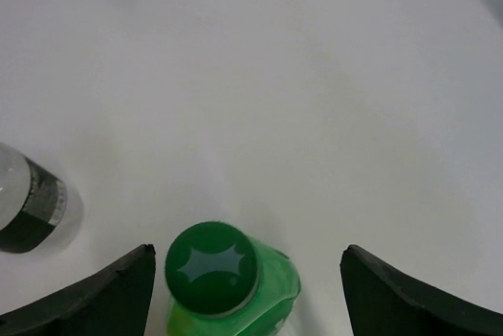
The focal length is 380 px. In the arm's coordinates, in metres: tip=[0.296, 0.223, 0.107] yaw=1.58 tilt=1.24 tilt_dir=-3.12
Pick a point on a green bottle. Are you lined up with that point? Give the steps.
Green bottle: at (229, 302)
Where the gripper would land if it went straight down: (247, 256)
Gap right in the picture ≈ -0.005 m
Gap up in the picture ≈ -0.022 m
Picture right, in the arm's axes = (cos(yaw), sin(yaw)) = (cos(1.58), sin(1.58)) = (-0.009, 1.000)
Picture up, in the arm's axes = (-sin(yaw), cos(yaw)) = (-1.000, -0.009)
Move = gap right · picture right + gap up · picture up = -0.005 · (-0.009, 1.000) + (-0.022) · (-1.000, -0.009) = (0.022, -0.005) m
New position = tip + move = (0.296, 0.223) + (0.022, -0.005) = (0.318, 0.218) m
Length of the move = √(0.022² + (-0.005)²) = 0.023 m
Lined up (within 0.02 m)? 0.023 ≥ 0.02, so no
